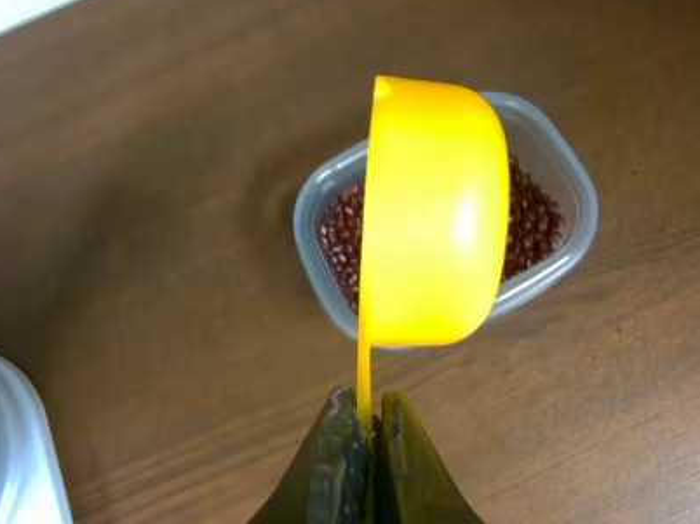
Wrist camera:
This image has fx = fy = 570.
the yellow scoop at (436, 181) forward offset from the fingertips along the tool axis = 20 mm
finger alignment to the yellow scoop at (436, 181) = 11 mm to the right, 34 mm up
